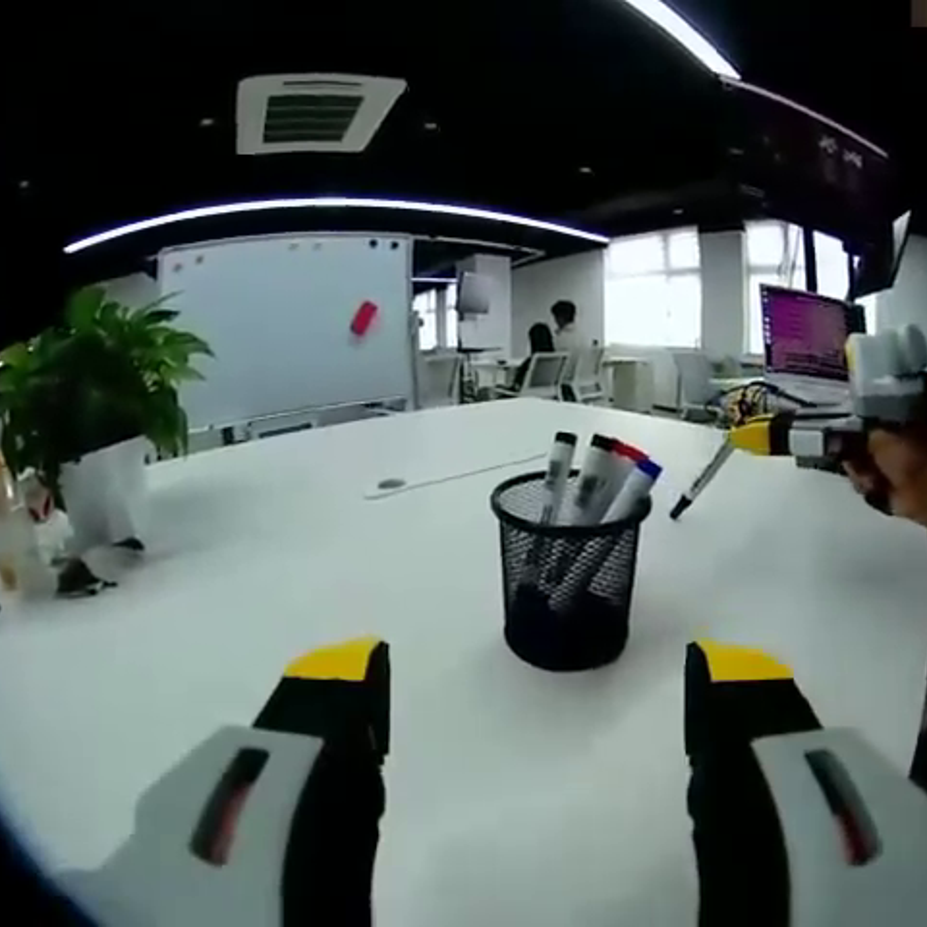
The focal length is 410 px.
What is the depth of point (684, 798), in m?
0.132
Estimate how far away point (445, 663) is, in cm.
23.6
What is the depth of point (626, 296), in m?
5.632
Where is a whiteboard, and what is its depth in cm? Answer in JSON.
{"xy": [275, 300], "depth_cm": 106.6}
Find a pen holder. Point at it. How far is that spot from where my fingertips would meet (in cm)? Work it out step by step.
Where the fingertips would meet: at (517, 622), depth ≈ 12.4 cm
Pen holder: at (566, 570), depth ≈ 20.5 cm
Ahead = object depth − fingertip depth = 20.5 − 12.4 = 8.1 cm
Right of the fingertips ≈ 2.4 cm
Down from the fingertips ≈ 0.4 cm
Distance = √(ahead² + right² + down²) = √(8.1² + 2.4² + 0.4²) = 8.5 cm
